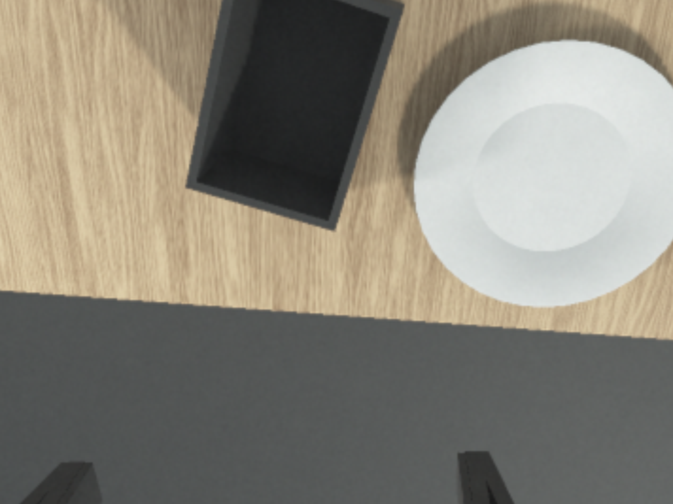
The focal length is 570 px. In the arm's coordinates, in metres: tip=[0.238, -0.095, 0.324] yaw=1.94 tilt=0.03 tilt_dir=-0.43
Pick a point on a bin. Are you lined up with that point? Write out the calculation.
Bin: at (290, 89)
Where the gripper would land: (384, 77)
Error right in the picture ≈ -0.069 m
Error up in the picture ≈ -0.007 m
Picture right, in the arm's axes = (cos(yaw), sin(yaw)) = (cos(1.94), sin(1.94)) = (-0.361, 0.933)
Picture up, in the arm's axes = (-sin(yaw), cos(yaw)) = (-0.933, -0.361)
Move = error right × picture right + error up × picture up = -0.069 × (-0.361, 0.933) + (-0.007) × (-0.933, -0.361) = (0.031, -0.062) m
Goal = tip + move = (0.238, -0.095) + (0.031, -0.062) = (0.269, -0.157) m
Distance to move = √(0.031² + (-0.062)²) = 0.069 m
Lined up (within 0.02 m)? 0.069 ≥ 0.02, so no
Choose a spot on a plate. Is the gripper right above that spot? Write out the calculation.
Plate: at (556, 174)
Where the gripper would land: (384, 77)
Error right in the picture ≈ 0.132 m
Error up in the picture ≈ -0.077 m
Picture right, in the arm's axes = (cos(yaw), sin(yaw)) = (cos(1.94), sin(1.94)) = (-0.361, 0.933)
Picture up, in the arm's axes = (-sin(yaw), cos(yaw)) = (-0.933, -0.361)
Move = error right × picture right + error up × picture up = 0.132 × (-0.361, 0.933) + (-0.077) × (-0.933, -0.361) = (0.024, 0.151) m
Goal = tip + move = (0.238, -0.095) + (0.024, 0.151) = (0.262, 0.056) m
Distance to move = √(0.024² + 0.151²) = 0.153 m
Lined up (within 0.02 m)? 0.153 ≥ 0.02, so no
